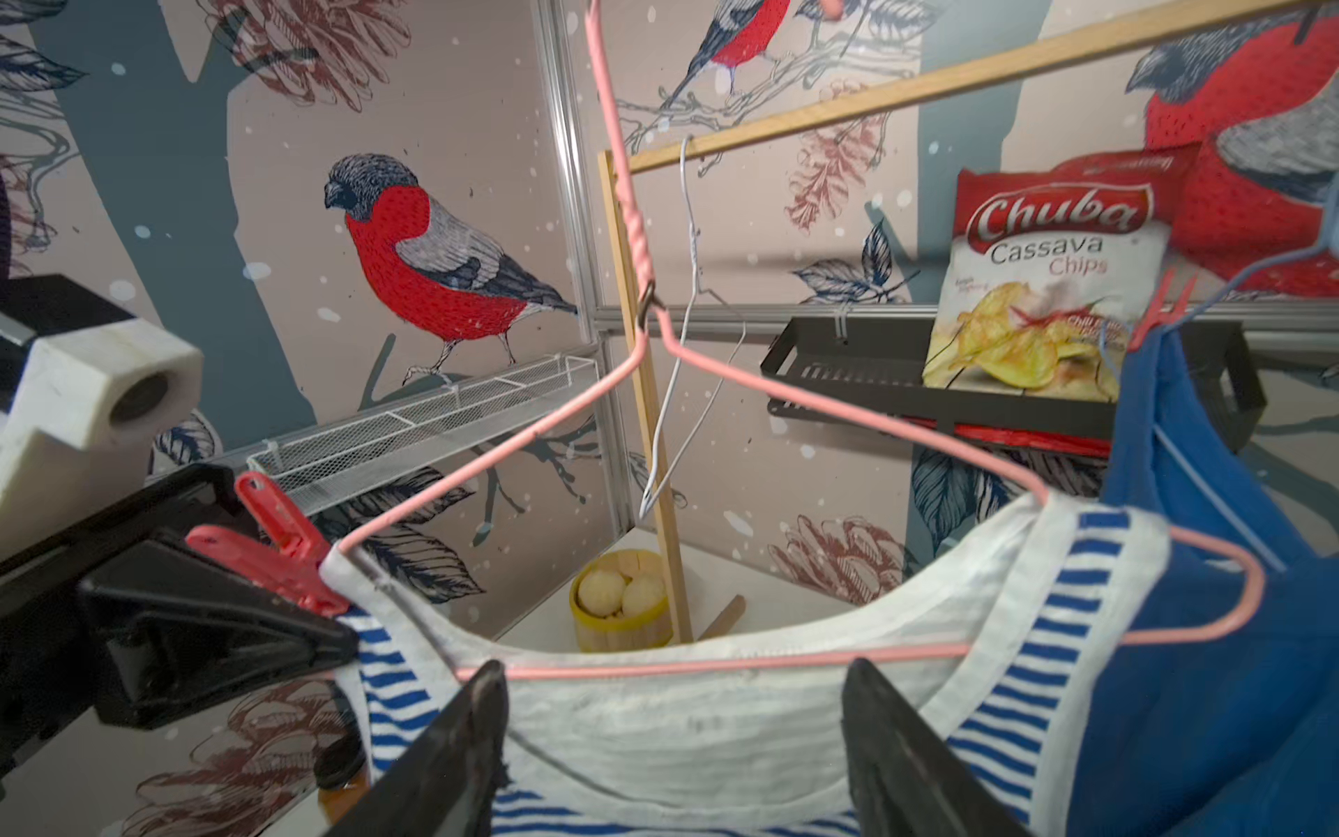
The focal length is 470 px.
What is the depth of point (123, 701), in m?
0.17
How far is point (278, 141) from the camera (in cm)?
51.8
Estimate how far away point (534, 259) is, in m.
0.79
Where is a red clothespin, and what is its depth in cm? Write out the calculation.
Pixel: (286, 568)
Edge pixels: (260, 585), (301, 512)
Size in the image = √((301 − 260)² + (585 − 512)²) = 84 px
True size ≈ 3.1 cm
Distance = focal length × true size ÷ size in the image = 470 × 3.1 ÷ 84 = 17.3 cm
